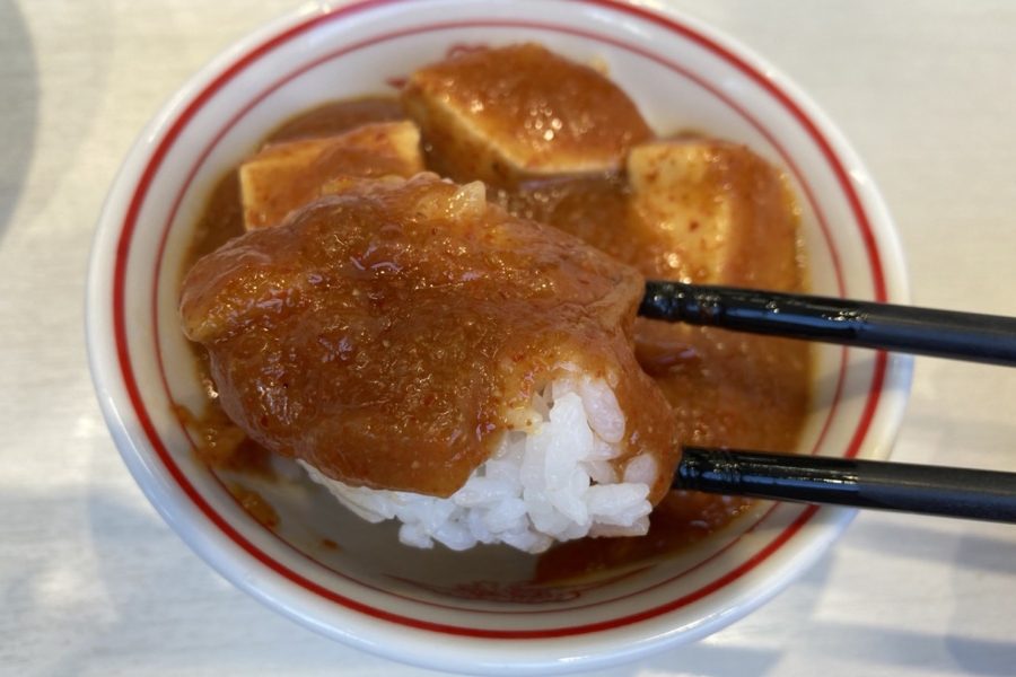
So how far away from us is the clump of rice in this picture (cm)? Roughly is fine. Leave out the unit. 15
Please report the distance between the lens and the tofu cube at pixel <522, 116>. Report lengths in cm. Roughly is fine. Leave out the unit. 18
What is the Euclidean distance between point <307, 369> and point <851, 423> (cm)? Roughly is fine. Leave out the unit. 7
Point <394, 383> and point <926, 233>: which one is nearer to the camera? point <394, 383>
